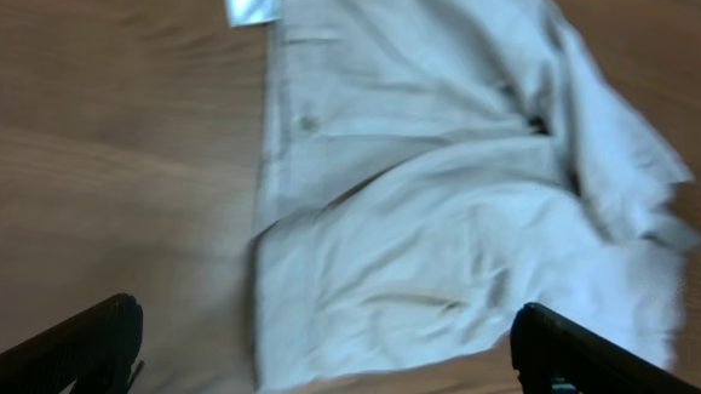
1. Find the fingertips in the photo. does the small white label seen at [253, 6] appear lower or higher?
higher
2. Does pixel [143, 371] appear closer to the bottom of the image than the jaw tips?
yes
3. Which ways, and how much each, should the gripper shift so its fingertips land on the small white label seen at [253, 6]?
left by 7.3cm, up by 5.3cm and forward by 33.6cm
